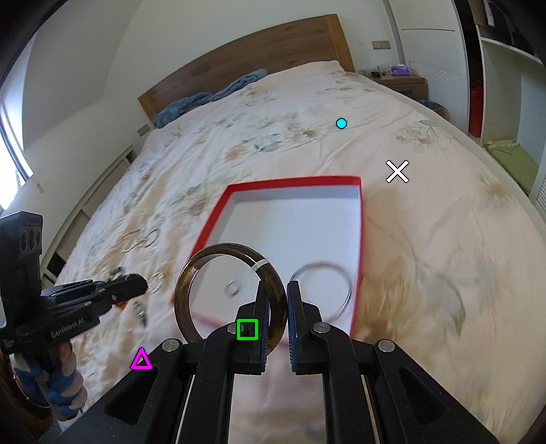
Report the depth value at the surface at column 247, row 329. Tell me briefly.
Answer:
About 7.8 cm.
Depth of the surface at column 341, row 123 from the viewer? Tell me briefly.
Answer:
The depth is 44.9 cm.
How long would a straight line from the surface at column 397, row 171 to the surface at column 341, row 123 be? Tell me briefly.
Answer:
About 25.7 cm apart.
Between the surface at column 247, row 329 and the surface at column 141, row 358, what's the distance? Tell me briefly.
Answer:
Around 28.8 cm, point to point.
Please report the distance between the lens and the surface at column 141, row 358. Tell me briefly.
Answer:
Maybe 22.6 cm.
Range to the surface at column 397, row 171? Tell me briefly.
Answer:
It's 26.6 cm away.
